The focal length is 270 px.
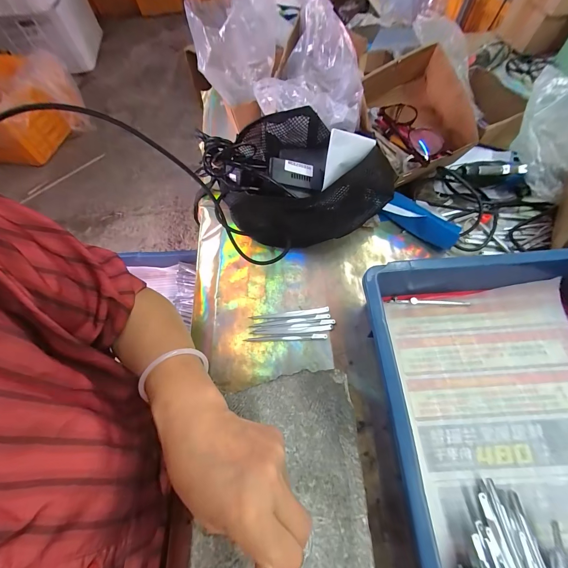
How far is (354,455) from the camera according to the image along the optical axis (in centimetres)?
25.1

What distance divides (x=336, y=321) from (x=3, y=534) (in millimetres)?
320

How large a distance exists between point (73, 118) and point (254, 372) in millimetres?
2027

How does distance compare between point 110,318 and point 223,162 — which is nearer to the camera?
point 110,318

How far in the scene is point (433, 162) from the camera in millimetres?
377

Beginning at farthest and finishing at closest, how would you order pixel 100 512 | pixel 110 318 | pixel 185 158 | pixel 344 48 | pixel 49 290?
pixel 185 158
pixel 344 48
pixel 110 318
pixel 49 290
pixel 100 512

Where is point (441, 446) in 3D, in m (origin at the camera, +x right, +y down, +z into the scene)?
(0.169, 0.175, 0.293)

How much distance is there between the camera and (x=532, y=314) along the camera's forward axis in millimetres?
351

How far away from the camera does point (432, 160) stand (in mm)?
372

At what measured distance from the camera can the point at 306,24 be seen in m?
0.36

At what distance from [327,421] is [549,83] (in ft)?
1.89

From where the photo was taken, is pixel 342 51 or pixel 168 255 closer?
pixel 342 51

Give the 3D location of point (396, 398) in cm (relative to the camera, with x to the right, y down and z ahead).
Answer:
(12.0, 12.2, 29.2)

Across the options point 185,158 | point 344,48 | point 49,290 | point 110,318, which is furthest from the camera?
point 185,158

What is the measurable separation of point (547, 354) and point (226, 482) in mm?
390

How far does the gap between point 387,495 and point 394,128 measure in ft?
1.57

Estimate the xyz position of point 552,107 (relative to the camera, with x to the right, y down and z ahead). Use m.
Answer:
(0.406, -0.266, 0.412)

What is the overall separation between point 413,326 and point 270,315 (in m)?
0.19

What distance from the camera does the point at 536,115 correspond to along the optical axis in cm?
41.9

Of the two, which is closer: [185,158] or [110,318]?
[110,318]

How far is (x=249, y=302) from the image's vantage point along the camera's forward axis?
0.38 metres

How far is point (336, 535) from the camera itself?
227 mm

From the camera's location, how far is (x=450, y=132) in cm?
41.6
